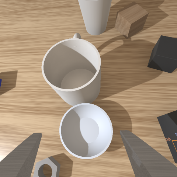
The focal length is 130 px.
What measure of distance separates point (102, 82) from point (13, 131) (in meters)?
0.21

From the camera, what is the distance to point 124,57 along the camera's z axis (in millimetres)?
300

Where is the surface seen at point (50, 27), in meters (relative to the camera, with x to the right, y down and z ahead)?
(-0.101, -0.163, 0.348)

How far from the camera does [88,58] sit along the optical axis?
9.50 inches

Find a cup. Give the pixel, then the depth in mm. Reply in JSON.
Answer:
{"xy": [95, 15], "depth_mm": 265}

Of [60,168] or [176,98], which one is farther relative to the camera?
[176,98]

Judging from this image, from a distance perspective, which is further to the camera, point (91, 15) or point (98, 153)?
point (91, 15)

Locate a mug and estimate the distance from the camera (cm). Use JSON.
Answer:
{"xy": [73, 70], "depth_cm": 29.4}

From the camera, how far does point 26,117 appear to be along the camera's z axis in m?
0.27

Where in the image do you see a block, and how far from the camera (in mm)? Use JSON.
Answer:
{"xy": [167, 53], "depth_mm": 244}

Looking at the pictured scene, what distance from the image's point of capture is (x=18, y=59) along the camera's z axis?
0.32m

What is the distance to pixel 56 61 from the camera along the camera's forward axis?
233 mm

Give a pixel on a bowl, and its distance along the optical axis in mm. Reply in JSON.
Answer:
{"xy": [86, 131], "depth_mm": 249}

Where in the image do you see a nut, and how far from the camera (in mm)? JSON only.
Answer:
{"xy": [51, 162], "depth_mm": 219}

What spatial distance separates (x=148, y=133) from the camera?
244mm

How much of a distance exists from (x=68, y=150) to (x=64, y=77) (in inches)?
5.79

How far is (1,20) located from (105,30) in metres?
0.31

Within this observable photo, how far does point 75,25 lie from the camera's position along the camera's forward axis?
34.3 cm

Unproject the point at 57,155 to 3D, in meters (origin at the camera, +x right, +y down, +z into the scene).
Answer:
(-0.058, 0.123, 0.242)

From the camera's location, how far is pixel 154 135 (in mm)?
242

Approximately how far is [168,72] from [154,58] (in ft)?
0.17
